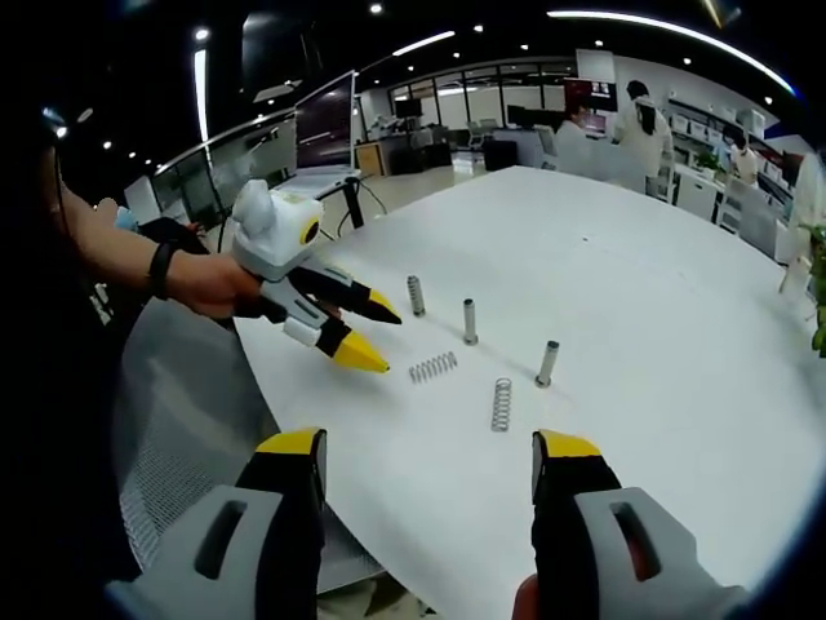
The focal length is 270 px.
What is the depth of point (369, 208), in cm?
327.2
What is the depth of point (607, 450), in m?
0.18
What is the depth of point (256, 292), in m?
0.21
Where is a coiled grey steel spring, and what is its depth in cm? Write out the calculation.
Pixel: (440, 364)
Edge pixels: (411, 377), (456, 357)
Size in the image = √((456 − 411)² + (377 − 357)²) = 49 px
True size ≈ 5.4 cm
Depth = focal length × true size ÷ size in the image = 270 × 5.4 ÷ 49 = 29.8 cm
